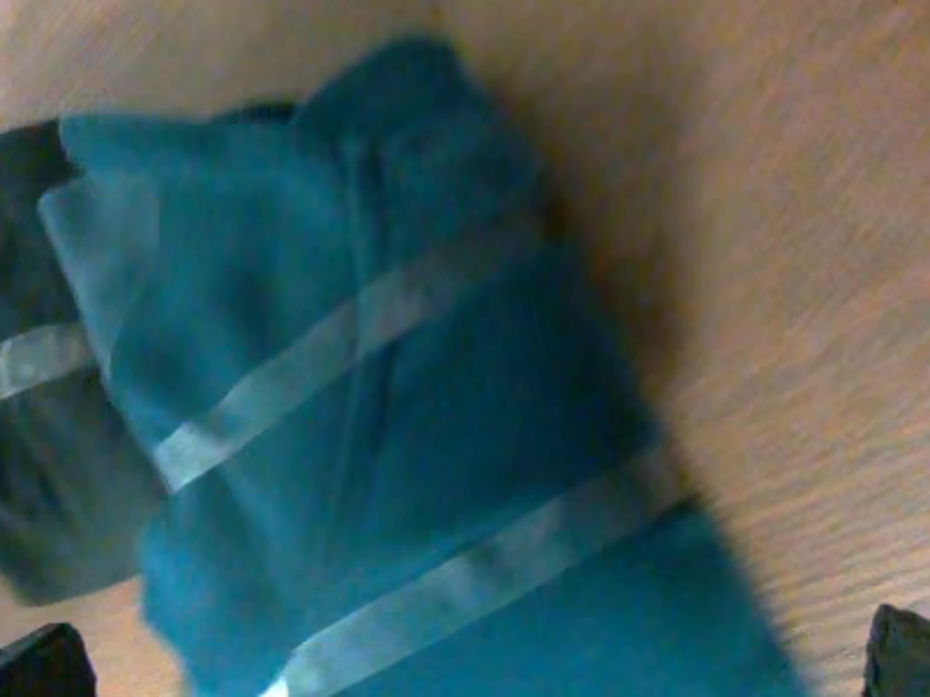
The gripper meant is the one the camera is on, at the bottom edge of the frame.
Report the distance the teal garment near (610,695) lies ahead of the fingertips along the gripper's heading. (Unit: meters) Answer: For the fingertips to be even with the teal garment near (610,695), the arm must advance 0.047 m.
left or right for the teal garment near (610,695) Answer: In the photo, the teal garment near (610,695) is found to the right of the gripper.
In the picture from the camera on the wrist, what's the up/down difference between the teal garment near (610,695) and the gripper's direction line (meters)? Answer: In the wrist camera image, the vertical offset of the teal garment near (610,695) from the gripper's pointing line is 0.055 m down.
